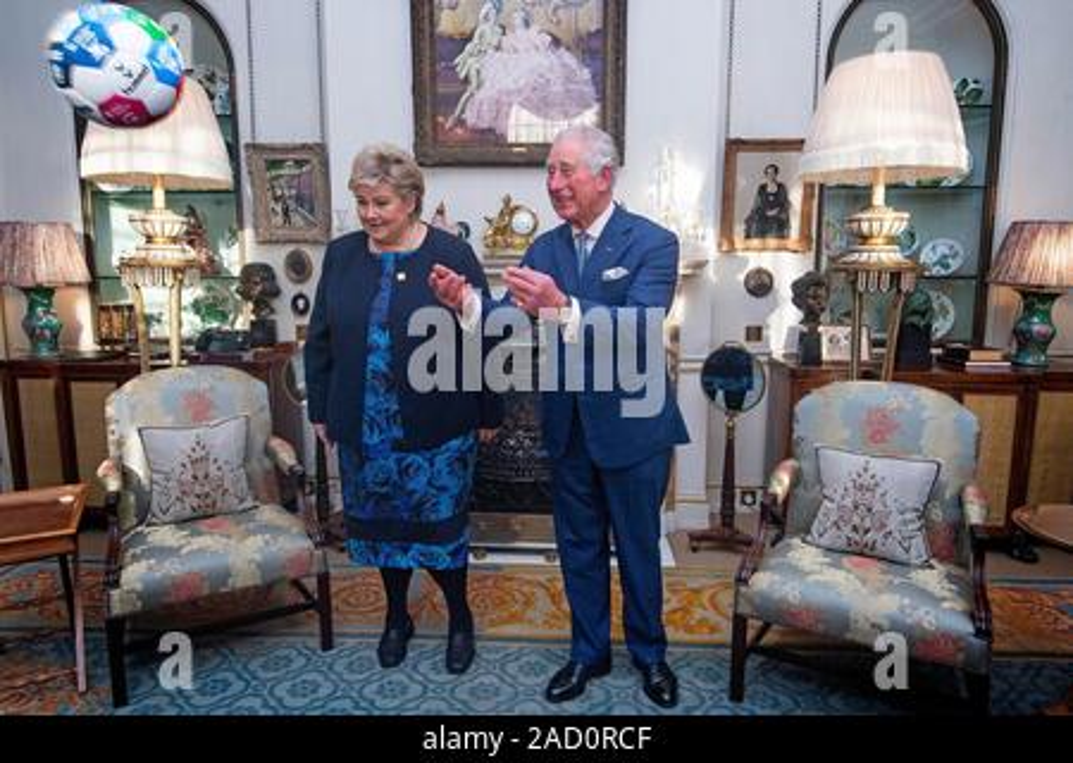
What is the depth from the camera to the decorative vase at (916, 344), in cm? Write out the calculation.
Edges: (912, 322), (912, 371)
Physical span parallel to the image plane ≈ 22.4 cm
Span in the image = 371 − 322 = 49 px
Focal length ≈ 730 px
Depth = focal length × physical span ÷ span in the image = 730 × 22.4 ÷ 49 = 333.7 cm
